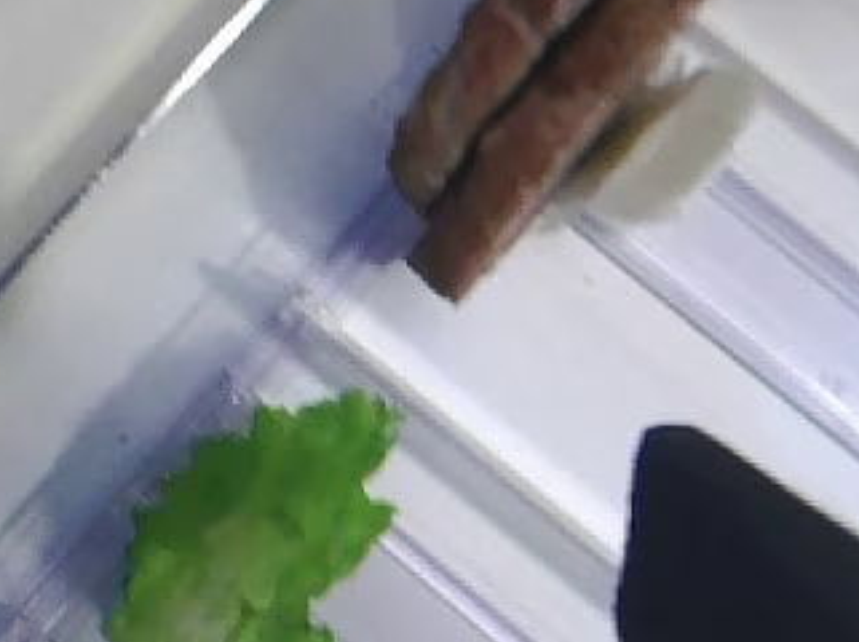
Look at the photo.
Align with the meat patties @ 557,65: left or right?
Right.

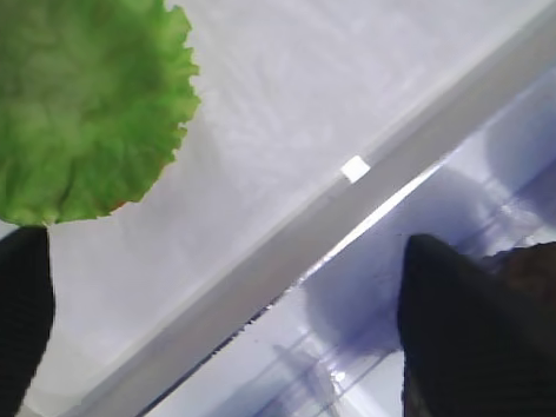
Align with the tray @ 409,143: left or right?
Right.

